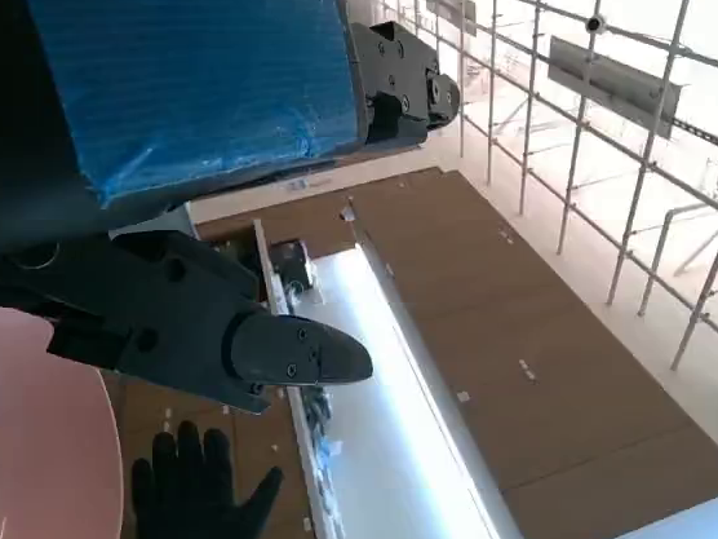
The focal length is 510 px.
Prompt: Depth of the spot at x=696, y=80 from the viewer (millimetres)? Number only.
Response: 2016

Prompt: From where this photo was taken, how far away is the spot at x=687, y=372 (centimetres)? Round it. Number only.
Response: 201

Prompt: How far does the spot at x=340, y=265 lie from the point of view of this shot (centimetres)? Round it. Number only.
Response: 268

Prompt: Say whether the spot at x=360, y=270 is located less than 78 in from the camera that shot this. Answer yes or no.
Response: no

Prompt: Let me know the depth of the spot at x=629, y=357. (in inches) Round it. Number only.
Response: 75

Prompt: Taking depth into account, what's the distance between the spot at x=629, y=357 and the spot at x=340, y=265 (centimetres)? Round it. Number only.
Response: 142

